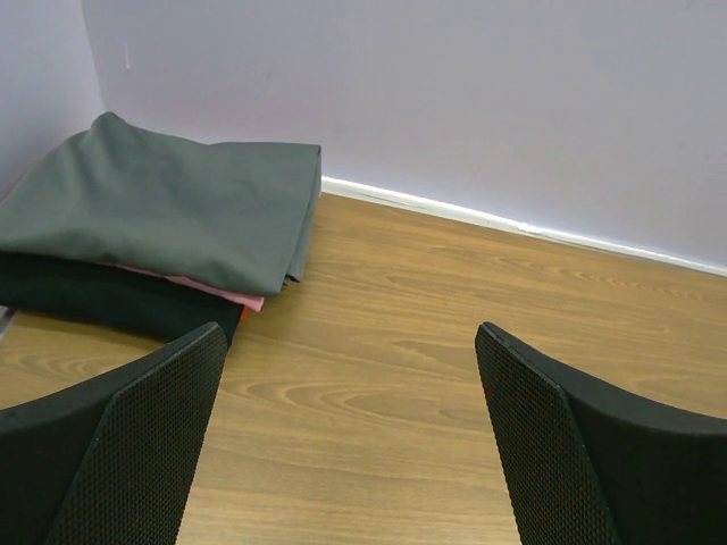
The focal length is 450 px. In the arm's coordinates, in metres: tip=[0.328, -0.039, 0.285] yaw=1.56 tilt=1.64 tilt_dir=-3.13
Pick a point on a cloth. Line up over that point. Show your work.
Cloth: at (218, 215)
Spot straight below the gripper: (277, 540)
Gap right in the image ≈ -0.097 m
Gap up in the image ≈ 0.236 m
Image right, in the arm's axes = (cos(yaw), sin(yaw)) = (cos(1.56), sin(1.56)) = (0.011, 1.000)
Image up, in the arm's axes = (-sin(yaw), cos(yaw)) = (-1.000, 0.011)
Move = gap right * image right + gap up * image up = -0.097 * (0.011, 1.000) + 0.236 * (-1.000, 0.011) = (-0.237, -0.094) m
Target = tip + move = (0.328, -0.039) + (-0.237, -0.094) = (0.091, -0.133) m
Length of the move = sqrt((-0.237)^2 + (-0.094)^2) = 0.255 m
Lined up already (within 0.02 m)? 0.255 >= 0.02, so no
